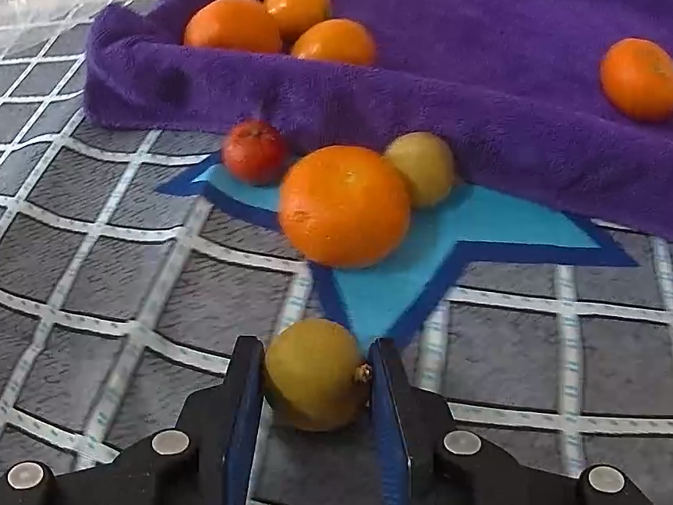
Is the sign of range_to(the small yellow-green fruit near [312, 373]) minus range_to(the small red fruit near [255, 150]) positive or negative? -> negative
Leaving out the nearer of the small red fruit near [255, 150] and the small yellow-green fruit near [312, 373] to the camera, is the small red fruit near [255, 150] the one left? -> yes
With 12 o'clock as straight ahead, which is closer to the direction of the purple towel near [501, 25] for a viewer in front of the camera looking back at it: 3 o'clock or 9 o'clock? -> 9 o'clock
